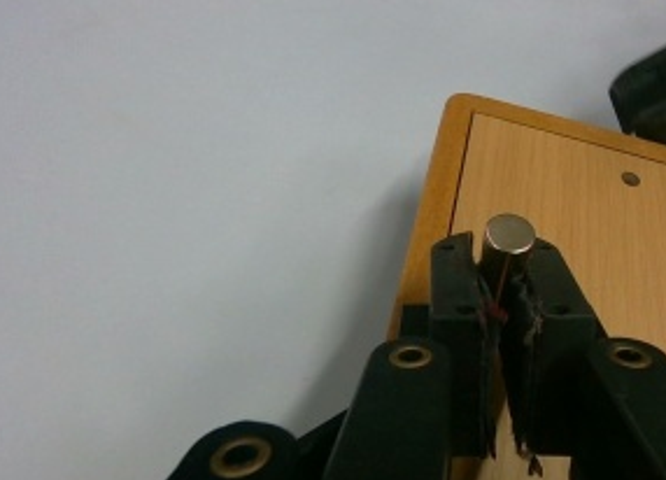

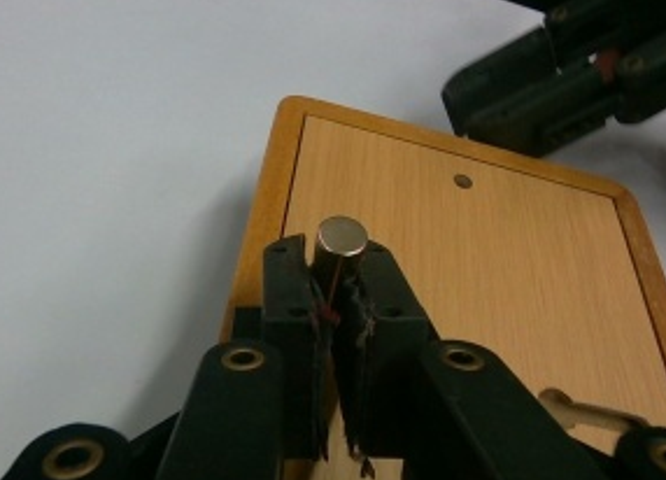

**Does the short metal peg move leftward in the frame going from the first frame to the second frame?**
yes

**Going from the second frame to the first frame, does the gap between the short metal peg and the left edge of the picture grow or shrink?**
grow

